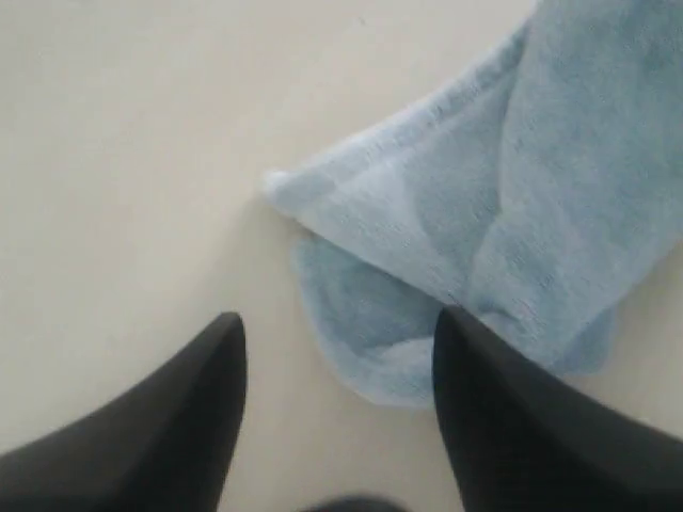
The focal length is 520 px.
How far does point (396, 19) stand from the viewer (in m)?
0.363

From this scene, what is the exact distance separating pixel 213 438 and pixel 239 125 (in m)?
0.283

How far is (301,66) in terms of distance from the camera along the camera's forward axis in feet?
1.176

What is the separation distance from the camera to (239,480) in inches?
11.75

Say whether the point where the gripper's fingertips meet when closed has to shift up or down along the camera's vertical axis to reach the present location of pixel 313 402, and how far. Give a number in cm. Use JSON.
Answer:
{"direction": "down", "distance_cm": 6.8}

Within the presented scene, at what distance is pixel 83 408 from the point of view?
310 millimetres

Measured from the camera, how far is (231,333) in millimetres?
103

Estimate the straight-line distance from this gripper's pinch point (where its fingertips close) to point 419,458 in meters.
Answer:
0.207

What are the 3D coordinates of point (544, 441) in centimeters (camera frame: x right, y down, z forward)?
(2.6, 2.6, 6.6)

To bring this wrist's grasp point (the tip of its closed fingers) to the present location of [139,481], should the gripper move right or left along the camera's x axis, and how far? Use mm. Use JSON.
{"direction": "left", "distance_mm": 23}

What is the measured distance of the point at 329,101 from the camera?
35.2 cm

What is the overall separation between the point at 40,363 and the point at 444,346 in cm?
29.3

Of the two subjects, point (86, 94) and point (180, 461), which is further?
point (86, 94)

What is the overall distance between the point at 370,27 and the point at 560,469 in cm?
34.5

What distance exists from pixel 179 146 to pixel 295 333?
0.145 metres

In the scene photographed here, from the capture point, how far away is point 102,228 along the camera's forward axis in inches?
13.32

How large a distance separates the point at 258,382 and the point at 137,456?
0.850 feet

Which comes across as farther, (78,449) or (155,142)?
(155,142)

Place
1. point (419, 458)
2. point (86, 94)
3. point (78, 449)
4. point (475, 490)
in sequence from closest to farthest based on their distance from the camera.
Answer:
point (78, 449) < point (475, 490) < point (419, 458) < point (86, 94)

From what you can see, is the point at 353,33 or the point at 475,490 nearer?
the point at 475,490

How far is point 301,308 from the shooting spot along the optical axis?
1.056 feet

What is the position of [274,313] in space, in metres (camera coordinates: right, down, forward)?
(-0.039, 0.050, 0.322)

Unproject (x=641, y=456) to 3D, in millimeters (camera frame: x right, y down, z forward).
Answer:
(35, 26, 61)

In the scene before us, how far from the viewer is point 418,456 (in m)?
0.298

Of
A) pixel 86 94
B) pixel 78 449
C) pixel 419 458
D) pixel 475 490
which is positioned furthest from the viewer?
pixel 86 94

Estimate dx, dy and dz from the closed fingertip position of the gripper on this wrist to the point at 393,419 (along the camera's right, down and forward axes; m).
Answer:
(0.030, 0.076, 0.184)

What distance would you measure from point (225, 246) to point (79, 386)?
11.7 centimetres
